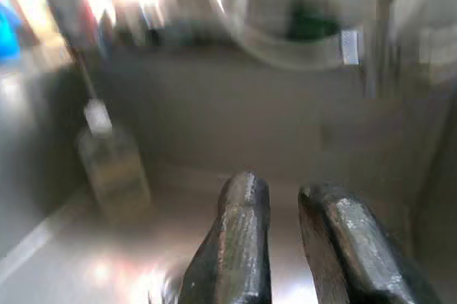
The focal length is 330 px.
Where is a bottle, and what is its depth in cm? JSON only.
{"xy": [110, 162], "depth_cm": 46.5}
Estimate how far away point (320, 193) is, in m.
0.082
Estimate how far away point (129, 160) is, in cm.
47.7
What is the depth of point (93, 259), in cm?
46.7
